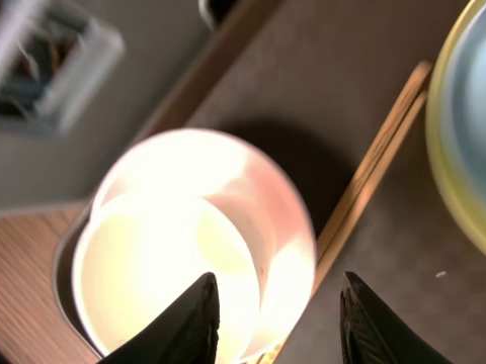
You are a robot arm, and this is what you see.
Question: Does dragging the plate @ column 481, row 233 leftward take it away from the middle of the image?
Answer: no

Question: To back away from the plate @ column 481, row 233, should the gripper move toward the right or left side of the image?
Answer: left

